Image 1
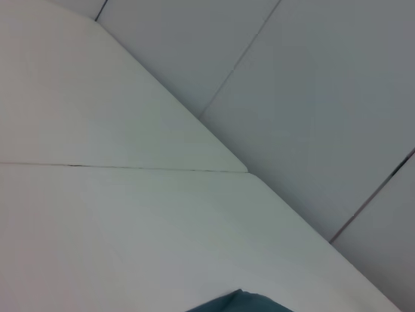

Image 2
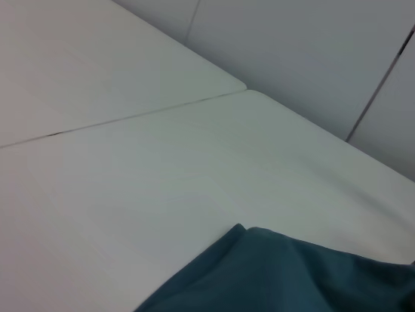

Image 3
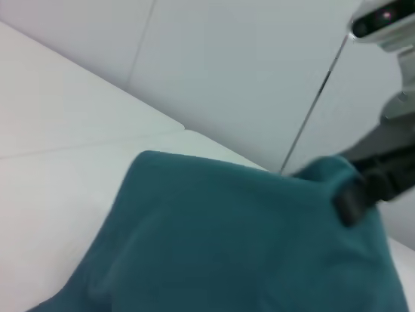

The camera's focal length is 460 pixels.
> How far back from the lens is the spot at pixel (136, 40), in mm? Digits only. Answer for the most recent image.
985
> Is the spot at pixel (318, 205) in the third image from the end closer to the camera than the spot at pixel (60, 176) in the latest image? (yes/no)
No
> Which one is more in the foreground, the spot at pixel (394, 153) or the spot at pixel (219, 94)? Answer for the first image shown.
spot at pixel (394, 153)
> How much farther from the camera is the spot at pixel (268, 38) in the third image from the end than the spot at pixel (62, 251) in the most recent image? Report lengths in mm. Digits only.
546
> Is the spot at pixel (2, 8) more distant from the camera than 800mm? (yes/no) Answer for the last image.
Yes
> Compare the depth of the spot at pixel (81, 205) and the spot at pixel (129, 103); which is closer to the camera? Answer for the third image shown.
spot at pixel (81, 205)
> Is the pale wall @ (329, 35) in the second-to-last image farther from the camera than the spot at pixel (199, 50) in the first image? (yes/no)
No
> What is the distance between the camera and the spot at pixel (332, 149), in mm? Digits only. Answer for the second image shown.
748
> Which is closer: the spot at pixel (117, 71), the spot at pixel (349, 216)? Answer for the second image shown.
spot at pixel (349, 216)
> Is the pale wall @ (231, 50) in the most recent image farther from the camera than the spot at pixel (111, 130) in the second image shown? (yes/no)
Yes
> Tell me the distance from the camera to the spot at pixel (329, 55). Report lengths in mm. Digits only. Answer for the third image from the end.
883
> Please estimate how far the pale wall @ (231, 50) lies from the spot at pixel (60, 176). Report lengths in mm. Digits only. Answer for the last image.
480
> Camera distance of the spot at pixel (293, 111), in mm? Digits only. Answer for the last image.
859
